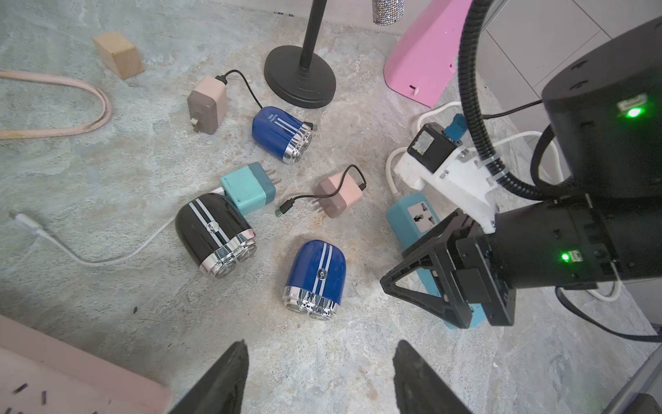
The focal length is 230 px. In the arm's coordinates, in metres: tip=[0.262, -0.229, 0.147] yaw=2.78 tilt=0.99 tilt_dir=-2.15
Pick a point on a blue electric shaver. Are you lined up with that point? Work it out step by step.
Blue electric shaver: at (317, 273)
Spot straight below the gripper: (274, 349)
Error right in the picture ≈ 0.030 m
Error up in the picture ≈ 0.058 m
Picture right, in the arm's axes = (cos(yaw), sin(yaw)) = (cos(2.78), sin(2.78)) = (-0.935, 0.354)
Picture up, in the arm's axes = (-sin(yaw), cos(yaw)) = (-0.354, -0.935)
Move = error right × picture right + error up × picture up = 0.030 × (-0.935, 0.354) + 0.058 × (-0.354, -0.935) = (-0.049, -0.044) m
Goal = tip + move = (0.262, -0.229) + (-0.049, -0.044) = (0.213, -0.273) m
Distance to move = √((-0.049)² + (-0.044)²) = 0.066 m
Lined up (within 0.02 m)? 0.066 ≥ 0.02, so no
